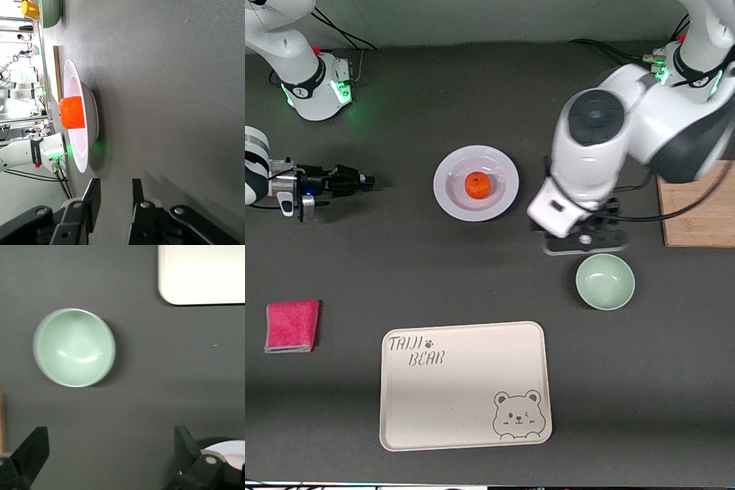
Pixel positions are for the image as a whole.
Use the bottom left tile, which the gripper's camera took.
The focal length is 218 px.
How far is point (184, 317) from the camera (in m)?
0.407
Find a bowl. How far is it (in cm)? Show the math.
Location: (74, 348)
Edges: (74, 308), (74, 387)
Size in the image = 387 - 308 = 79 px
Physical size ≈ 13.6 cm
Depth = focal length · physical size / size in the image = 218 · 13.6 / 79 = 37.5 cm
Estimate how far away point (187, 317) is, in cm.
40.7
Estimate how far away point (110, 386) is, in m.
0.431
